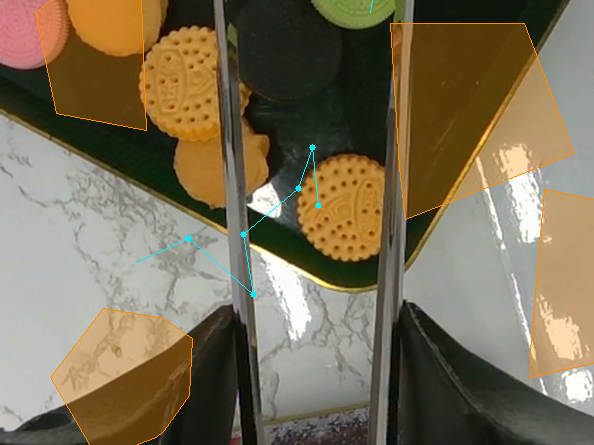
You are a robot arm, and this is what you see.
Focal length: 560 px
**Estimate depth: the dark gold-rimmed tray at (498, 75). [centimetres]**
22.9 centimetres from the camera.

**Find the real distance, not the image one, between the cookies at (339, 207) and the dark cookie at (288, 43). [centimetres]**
About 7.2 centimetres apart.

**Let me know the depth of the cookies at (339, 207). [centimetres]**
Depth: 24.6 centimetres.

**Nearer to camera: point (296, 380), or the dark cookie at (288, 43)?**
Going with the dark cookie at (288, 43).

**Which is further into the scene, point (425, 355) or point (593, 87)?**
Point (593, 87) is further.

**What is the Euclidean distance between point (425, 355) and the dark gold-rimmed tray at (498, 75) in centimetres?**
roughly 16.3 centimetres

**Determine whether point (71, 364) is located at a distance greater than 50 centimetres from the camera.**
no

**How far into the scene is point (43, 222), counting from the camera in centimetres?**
About 28.6 centimetres from the camera.

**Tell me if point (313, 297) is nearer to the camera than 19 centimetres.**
no

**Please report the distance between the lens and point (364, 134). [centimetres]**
Somewhere near 25.0 centimetres.

